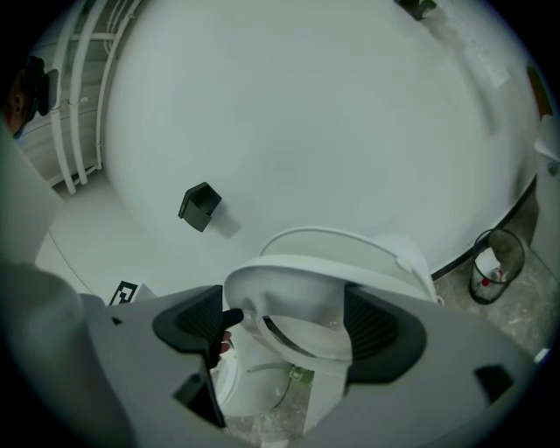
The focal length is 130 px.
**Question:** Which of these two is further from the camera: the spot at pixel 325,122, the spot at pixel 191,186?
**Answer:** The spot at pixel 191,186.

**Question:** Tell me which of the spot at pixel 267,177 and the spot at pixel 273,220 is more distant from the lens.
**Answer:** The spot at pixel 273,220.

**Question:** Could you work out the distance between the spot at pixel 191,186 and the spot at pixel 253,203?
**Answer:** 12.4 in.

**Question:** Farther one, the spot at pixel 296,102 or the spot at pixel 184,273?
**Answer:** The spot at pixel 184,273.

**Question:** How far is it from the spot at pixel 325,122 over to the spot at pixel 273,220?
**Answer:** 14.2 in.

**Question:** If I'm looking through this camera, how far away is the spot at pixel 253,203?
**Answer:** 18.9 in.

